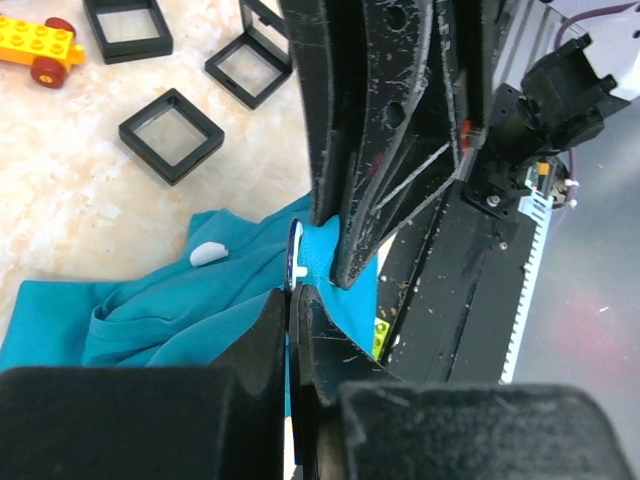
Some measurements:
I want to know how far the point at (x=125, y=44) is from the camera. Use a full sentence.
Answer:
In this image, the depth of the point at (x=125, y=44) is roughly 16.0 in.
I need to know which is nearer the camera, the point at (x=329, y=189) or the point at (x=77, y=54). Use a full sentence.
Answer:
Comparing the point at (x=329, y=189) with the point at (x=77, y=54), the nearer to the camera is the point at (x=329, y=189).
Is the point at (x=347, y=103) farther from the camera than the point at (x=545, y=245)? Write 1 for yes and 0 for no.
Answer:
0
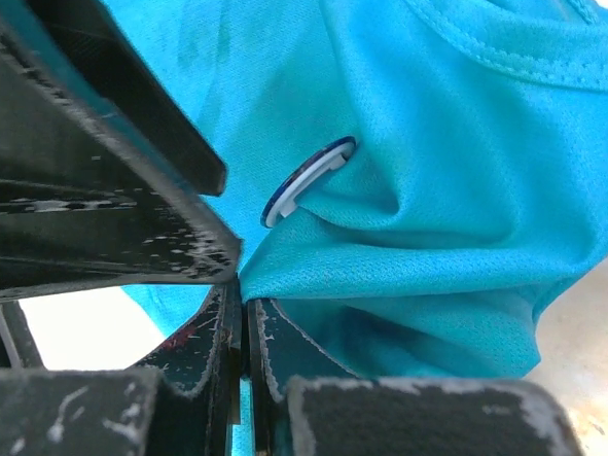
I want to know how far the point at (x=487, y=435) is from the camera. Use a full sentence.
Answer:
In this image, the depth of the point at (x=487, y=435) is roughly 1.3 in.
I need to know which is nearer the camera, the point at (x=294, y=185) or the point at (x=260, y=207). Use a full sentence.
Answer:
Comparing the point at (x=294, y=185) with the point at (x=260, y=207), the nearer to the camera is the point at (x=294, y=185).
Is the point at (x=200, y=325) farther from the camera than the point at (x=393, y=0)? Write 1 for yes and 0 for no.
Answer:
0
